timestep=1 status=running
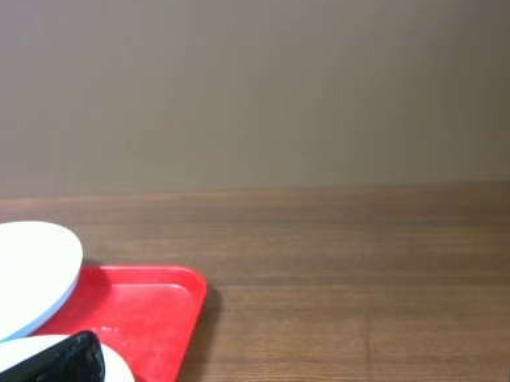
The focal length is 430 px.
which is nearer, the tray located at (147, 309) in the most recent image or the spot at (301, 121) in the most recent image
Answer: Should be the tray located at (147, 309) in the most recent image.
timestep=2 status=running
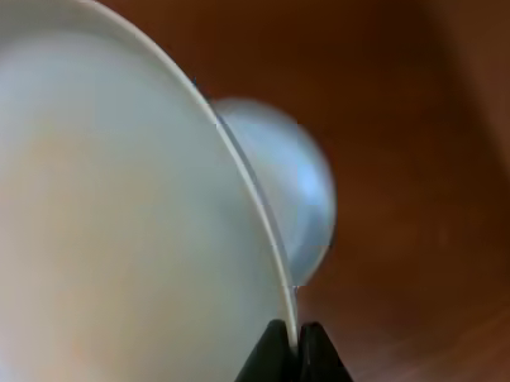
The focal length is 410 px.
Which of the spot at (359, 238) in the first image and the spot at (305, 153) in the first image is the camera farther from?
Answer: Farther: the spot at (305, 153) in the first image
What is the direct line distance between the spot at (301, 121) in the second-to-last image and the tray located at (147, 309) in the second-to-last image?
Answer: Best guess: 0.324 m.
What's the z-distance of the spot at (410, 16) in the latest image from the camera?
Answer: 0.626 m or so.
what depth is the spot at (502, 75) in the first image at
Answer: I'd say 0.543 m.
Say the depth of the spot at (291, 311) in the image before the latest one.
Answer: Around 0.383 m.
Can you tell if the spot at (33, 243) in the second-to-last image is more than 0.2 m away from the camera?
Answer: Yes
